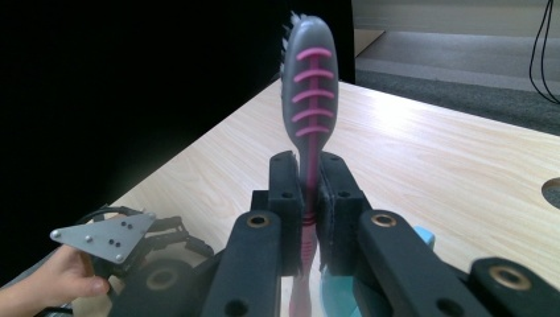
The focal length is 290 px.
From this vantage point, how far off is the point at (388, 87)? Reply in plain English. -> The z-distance from the camera to the point at (388, 87) is 165.7 cm.
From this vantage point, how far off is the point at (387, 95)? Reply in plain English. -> The z-distance from the camera to the point at (387, 95) is 52.0 cm.
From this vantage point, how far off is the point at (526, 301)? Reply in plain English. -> The z-distance from the camera to the point at (526, 301) is 4.9 cm.
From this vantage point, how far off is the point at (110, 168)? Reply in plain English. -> The z-distance from the camera to the point at (110, 168) is 82.1 cm.
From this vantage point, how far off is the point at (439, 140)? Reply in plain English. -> The z-distance from the camera to the point at (439, 140) is 41.0 cm.
